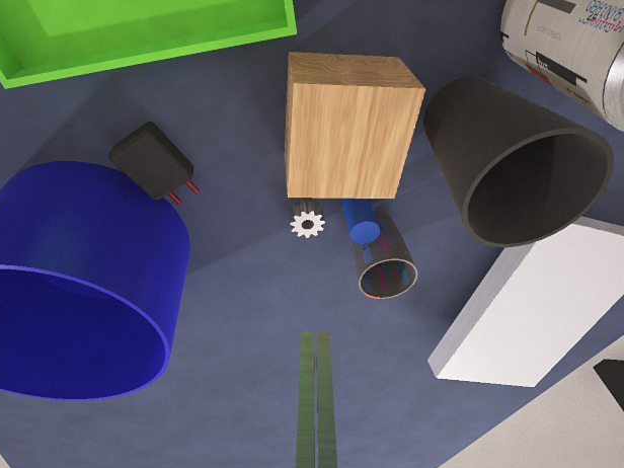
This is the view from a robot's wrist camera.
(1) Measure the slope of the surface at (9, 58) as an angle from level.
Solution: 90°
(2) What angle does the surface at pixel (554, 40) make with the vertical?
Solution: 0°
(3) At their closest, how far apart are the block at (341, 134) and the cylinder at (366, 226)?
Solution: 0.032 m
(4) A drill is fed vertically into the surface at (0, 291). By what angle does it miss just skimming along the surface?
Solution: 1°
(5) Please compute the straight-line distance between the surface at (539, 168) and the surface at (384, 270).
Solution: 0.148 m
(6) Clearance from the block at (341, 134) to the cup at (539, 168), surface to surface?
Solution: 0.023 m
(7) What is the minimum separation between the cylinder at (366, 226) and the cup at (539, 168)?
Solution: 0.062 m
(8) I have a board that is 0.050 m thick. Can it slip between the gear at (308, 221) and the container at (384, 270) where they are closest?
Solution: no
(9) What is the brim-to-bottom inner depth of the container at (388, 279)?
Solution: 0.062 m
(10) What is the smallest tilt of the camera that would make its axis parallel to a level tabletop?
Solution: 48°
